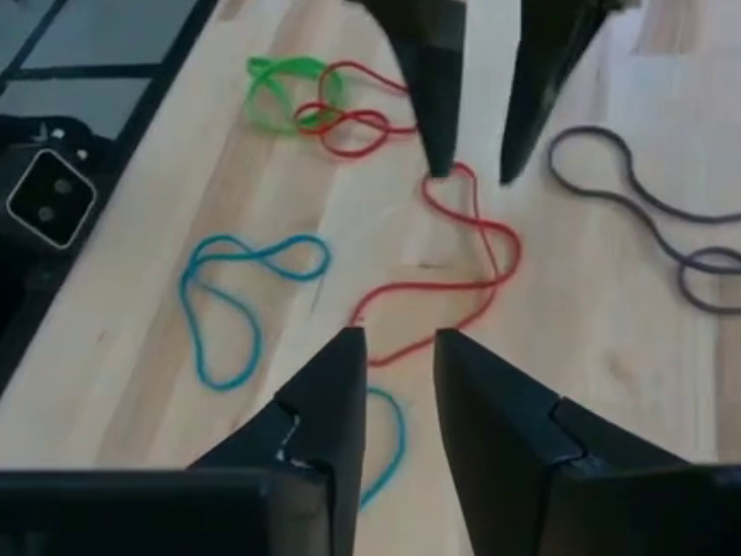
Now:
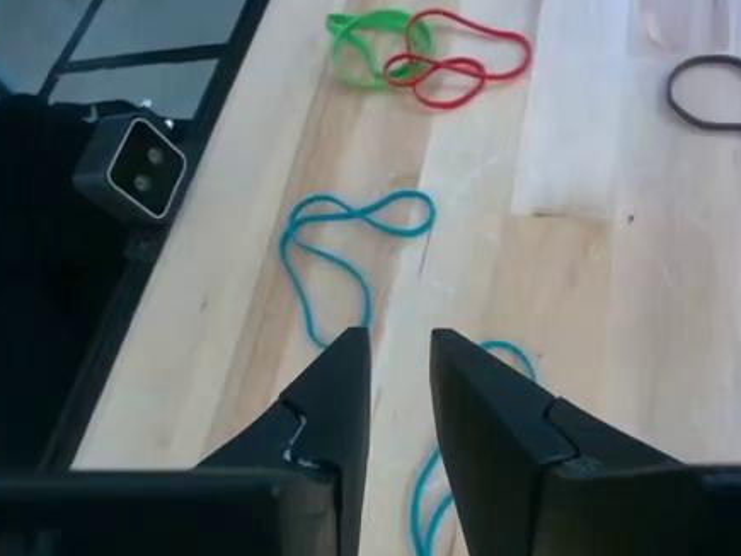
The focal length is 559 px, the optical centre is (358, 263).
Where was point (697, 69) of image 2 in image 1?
[576, 137]
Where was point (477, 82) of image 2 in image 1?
[381, 135]
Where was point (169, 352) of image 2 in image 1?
[60, 384]
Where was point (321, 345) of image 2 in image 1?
[208, 383]
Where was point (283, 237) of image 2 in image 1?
[184, 275]
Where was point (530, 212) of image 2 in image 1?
[417, 263]
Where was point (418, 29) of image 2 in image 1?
[331, 79]
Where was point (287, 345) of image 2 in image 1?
[177, 380]
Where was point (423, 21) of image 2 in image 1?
[337, 71]
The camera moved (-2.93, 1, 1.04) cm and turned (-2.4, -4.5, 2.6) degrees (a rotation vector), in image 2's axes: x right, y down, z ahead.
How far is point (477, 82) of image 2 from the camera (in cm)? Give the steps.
Match in image 1: (381, 135)
Lens distortion: small
Corrected for the turn = (381, 135) rotated by (2.4, 4.5, -2.6) degrees = (419, 107)
Parallax in x = 419 - 477 = -58 px
Pixels from centre = 419 - 358 = 61 px
Depth = (focal length * move right - pixels from centre * move ahead) / parallax = (559 * (-2.93) - 61 * 1.04) / (-58) = (-1637.87 - 63.44) / (-58) = -1701.31 / (-58) = 29.3 cm
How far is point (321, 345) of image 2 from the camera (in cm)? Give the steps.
Match in image 1: (208, 383)
Lens distortion: small
Corrected for the turn = (208, 383) rotated by (2.4, 4.5, -2.6) degrees = (260, 362)
Parallax in x = 260 - 321 = -61 px
Pixels from centre = 260 - 358 = -98 px
Depth = (focal length * move right - pixels from centre * move ahead) / parallax = (559 * (-2.93) - (-98) * 1.04) / (-61) = (-1637.87 - (-101.92)) / (-61) = -1535.95 / (-61) = 25.2 cm
